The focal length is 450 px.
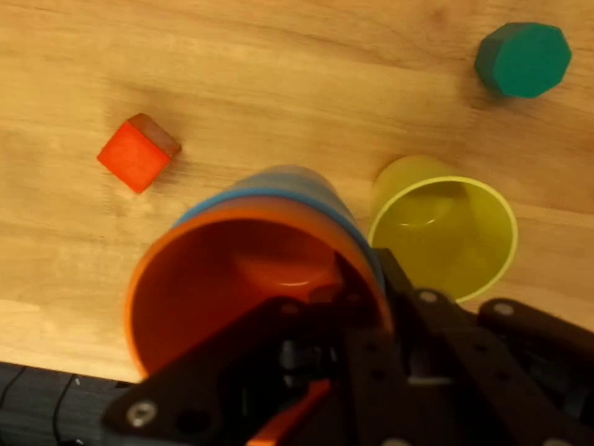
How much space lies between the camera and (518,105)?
0.977ft

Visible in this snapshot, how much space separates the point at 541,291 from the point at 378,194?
0.171 meters

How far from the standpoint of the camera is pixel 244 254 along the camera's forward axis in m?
0.198

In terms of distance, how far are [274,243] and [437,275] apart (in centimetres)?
13.3

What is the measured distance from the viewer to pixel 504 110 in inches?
11.78

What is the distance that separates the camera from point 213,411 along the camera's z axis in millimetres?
86

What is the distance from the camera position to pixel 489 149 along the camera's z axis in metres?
0.310

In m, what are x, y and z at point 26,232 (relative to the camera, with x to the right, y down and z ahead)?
(-0.217, 0.008, 0.356)

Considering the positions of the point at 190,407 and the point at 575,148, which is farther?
the point at 575,148

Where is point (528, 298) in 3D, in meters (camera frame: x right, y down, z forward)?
(0.177, 0.058, 0.356)

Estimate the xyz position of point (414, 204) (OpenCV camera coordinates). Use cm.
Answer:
(8.4, -1.4, 33.1)

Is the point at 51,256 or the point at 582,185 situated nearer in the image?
the point at 582,185

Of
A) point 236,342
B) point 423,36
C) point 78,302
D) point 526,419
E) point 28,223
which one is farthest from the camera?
point 78,302

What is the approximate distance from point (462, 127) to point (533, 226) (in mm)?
92

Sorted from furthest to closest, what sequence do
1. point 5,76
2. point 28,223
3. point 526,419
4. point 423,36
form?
1. point 28,223
2. point 5,76
3. point 423,36
4. point 526,419

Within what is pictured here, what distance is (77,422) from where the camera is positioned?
60.77 inches

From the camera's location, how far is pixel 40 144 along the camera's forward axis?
0.325 meters

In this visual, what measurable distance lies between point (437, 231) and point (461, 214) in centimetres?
2.2

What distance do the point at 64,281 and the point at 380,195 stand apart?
10.74 inches

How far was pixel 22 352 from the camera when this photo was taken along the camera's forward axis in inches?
16.01

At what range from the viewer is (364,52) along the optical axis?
0.289m

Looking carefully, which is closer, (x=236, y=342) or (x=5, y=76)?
(x=236, y=342)

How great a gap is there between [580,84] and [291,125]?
182 millimetres
